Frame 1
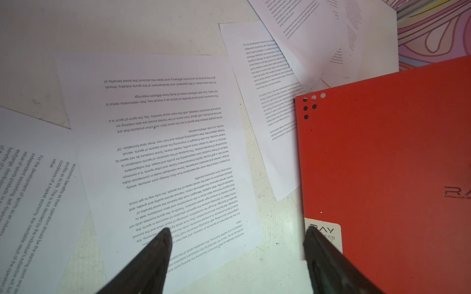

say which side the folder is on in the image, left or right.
right
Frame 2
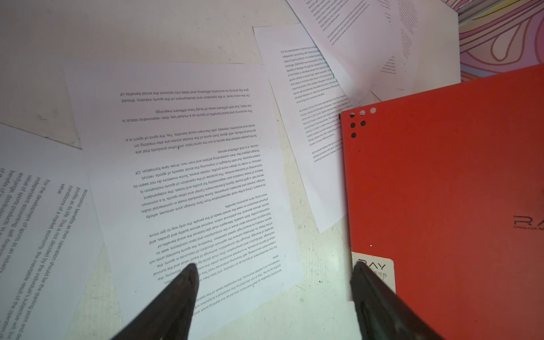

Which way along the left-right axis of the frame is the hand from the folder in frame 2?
left
